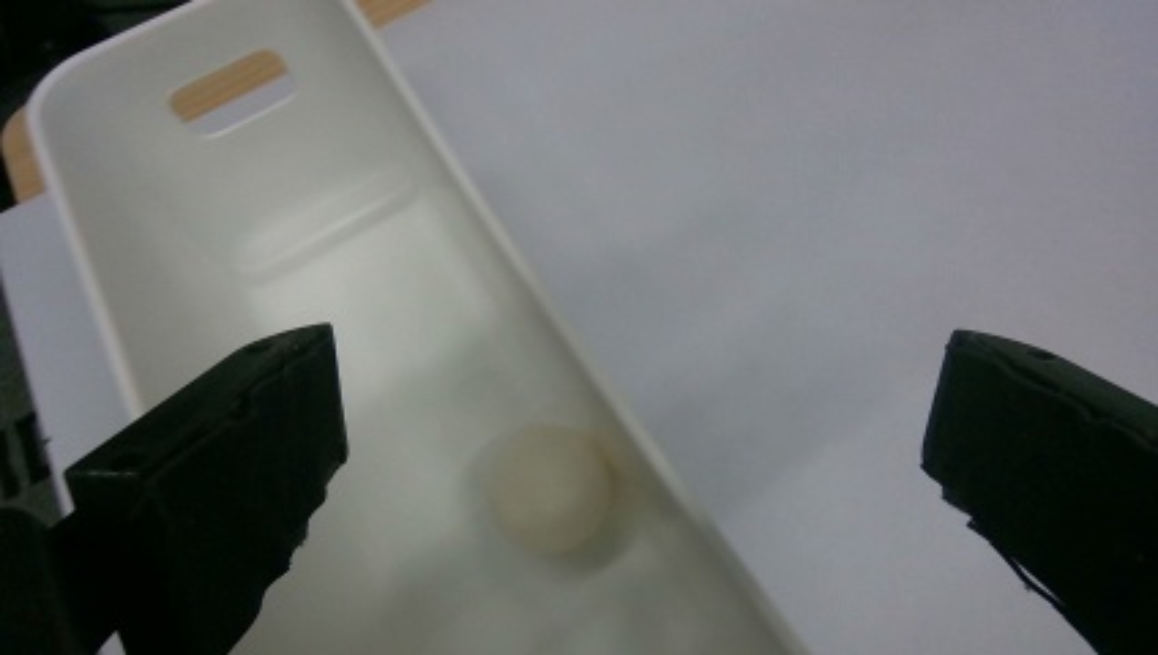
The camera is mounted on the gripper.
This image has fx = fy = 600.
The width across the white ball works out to 44 mm.
